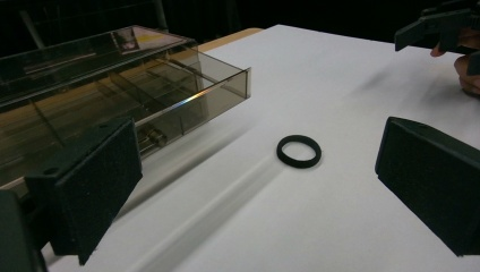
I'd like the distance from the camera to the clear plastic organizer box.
196 mm
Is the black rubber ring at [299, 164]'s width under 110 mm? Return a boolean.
True
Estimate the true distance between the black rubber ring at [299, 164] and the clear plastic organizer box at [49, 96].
228 mm
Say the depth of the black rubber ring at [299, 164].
248 mm
